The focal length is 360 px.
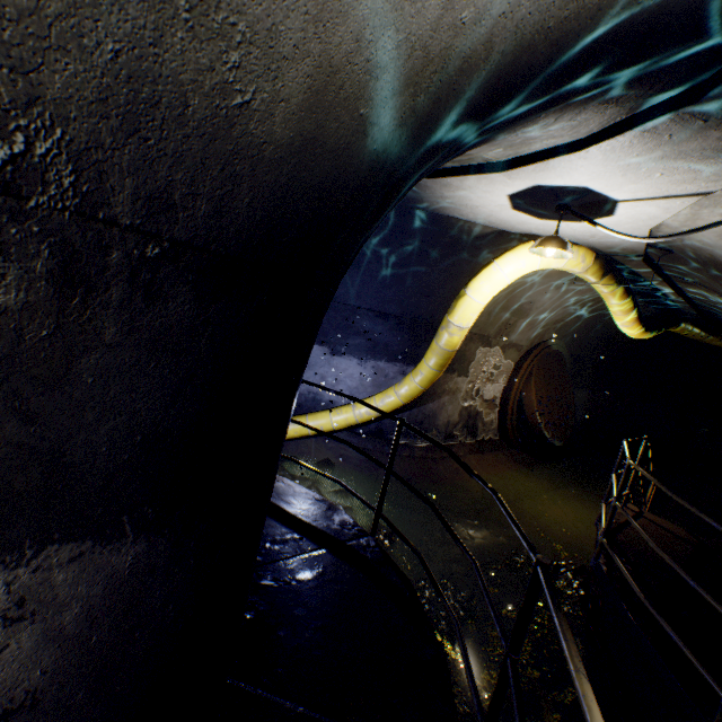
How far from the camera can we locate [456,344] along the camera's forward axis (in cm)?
575

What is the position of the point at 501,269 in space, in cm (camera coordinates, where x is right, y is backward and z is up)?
(190, -489, 125)

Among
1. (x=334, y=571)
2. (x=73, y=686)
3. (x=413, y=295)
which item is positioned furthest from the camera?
(x=413, y=295)

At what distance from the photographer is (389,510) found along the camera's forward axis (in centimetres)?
613

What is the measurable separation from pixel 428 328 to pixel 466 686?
5.23 m

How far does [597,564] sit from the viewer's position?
13.6ft

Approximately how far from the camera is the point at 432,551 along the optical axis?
5.29 m

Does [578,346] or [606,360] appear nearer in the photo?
[578,346]

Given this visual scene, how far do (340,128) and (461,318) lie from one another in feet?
15.0

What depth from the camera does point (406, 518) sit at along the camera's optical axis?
601cm

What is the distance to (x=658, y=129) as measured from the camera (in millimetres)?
2350

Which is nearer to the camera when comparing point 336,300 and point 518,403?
point 336,300

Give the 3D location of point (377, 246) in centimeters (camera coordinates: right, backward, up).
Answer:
(28, -629, 199)

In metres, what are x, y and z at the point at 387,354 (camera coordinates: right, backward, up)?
(0.53, -7.20, 0.12)

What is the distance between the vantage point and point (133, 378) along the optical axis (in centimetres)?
102

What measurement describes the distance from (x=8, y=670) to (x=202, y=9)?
1757mm

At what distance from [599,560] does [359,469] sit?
388cm

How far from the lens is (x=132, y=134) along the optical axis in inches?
30.8

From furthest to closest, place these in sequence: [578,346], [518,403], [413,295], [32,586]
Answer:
[518,403] → [578,346] → [413,295] → [32,586]

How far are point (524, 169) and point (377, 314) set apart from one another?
400 cm

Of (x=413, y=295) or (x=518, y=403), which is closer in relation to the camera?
(x=413, y=295)

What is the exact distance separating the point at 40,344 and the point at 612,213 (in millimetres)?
4740

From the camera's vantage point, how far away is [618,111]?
2379 mm
